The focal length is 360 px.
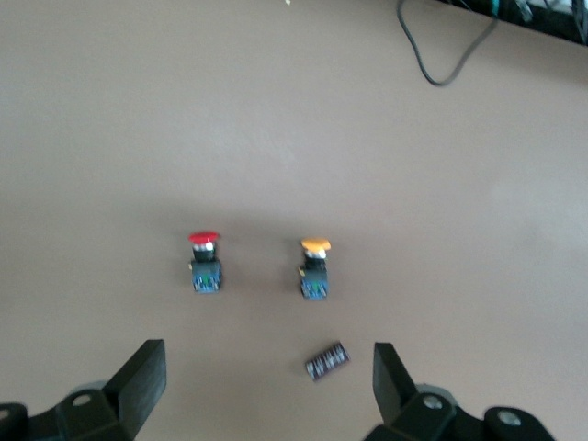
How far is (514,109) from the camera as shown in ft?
1.668

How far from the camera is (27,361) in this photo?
48.9cm

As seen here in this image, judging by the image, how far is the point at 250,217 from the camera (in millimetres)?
493

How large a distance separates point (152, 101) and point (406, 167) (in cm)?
35.6

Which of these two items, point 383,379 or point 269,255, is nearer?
point 383,379

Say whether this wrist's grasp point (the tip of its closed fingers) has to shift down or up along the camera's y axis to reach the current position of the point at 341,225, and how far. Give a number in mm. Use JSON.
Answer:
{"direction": "up", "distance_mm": 55}

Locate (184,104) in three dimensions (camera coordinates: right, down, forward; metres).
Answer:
(-0.148, -0.155, 0.467)

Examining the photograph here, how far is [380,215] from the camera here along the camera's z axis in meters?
0.509

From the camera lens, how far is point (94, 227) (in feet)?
1.562

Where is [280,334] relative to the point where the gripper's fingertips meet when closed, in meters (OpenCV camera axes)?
(-0.012, 0.105, 0.354)

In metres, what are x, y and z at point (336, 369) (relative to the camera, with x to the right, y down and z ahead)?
(0.061, 0.222, 0.532)

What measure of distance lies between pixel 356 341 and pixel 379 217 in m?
0.188

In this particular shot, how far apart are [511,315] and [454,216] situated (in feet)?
0.613

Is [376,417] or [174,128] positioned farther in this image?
[376,417]

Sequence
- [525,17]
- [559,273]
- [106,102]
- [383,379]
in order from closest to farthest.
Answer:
1. [383,379]
2. [106,102]
3. [525,17]
4. [559,273]

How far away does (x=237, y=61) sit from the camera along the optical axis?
467mm

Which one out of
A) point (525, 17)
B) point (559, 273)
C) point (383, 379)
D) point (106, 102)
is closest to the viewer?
point (383, 379)

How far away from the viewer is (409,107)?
494mm

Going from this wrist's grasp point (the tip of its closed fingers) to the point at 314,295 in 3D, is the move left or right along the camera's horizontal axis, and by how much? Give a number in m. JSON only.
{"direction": "right", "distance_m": 0.036}

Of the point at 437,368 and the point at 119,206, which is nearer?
the point at 119,206

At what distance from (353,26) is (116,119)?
1.110 ft

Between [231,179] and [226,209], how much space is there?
0.042m

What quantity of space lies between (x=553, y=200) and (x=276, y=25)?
1.566 ft

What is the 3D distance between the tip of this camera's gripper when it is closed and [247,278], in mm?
346

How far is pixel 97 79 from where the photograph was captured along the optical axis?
0.454 meters

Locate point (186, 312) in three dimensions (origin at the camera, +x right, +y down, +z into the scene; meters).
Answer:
(-0.155, 0.129, 0.502)

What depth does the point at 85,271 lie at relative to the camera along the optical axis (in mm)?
482
